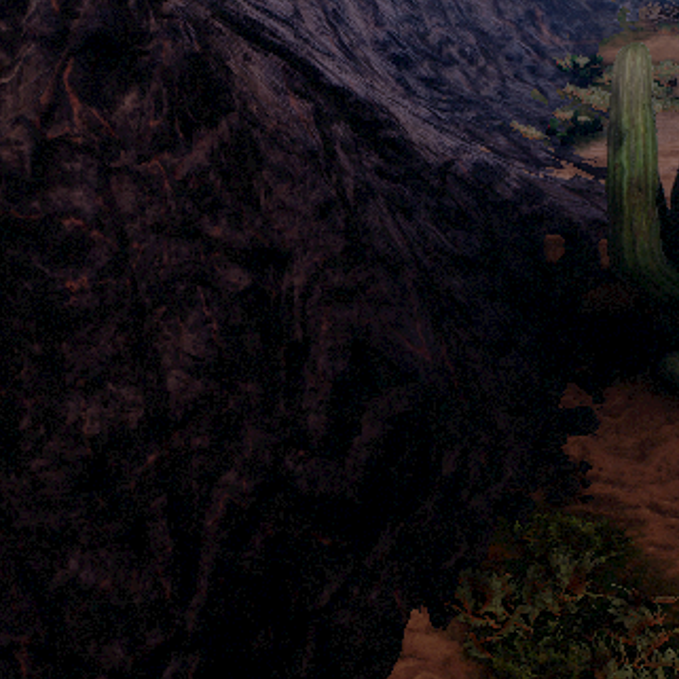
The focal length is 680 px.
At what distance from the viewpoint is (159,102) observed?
16.9 feet

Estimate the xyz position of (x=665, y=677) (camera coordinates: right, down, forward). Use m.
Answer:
(1.88, 2.00, 3.99)

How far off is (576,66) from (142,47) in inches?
553

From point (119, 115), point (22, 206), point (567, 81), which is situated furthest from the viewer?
point (567, 81)

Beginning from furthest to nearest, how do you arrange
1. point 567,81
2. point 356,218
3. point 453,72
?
1. point 567,81
2. point 453,72
3. point 356,218

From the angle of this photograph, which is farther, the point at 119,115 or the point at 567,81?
the point at 567,81

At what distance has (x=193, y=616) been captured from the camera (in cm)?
435

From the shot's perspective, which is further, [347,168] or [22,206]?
[347,168]

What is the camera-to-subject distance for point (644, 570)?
492 cm

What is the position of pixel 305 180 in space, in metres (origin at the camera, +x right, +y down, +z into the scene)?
(-0.32, -1.21, 5.76)

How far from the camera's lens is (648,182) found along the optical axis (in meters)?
6.01

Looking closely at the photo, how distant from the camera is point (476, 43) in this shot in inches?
656

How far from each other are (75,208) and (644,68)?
423 centimetres

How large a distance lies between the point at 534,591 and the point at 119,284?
367 centimetres

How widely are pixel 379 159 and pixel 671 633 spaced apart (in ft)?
15.7

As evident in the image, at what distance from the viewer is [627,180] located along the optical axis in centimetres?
599

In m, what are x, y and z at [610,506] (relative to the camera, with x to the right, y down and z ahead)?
(2.10, 1.37, 5.61)

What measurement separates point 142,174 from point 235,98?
1077 millimetres

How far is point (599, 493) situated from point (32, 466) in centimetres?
441

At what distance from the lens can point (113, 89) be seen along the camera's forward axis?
5038 mm

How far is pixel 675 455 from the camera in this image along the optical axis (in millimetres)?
5990

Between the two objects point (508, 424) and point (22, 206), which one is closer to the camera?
point (22, 206)

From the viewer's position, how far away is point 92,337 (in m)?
4.56
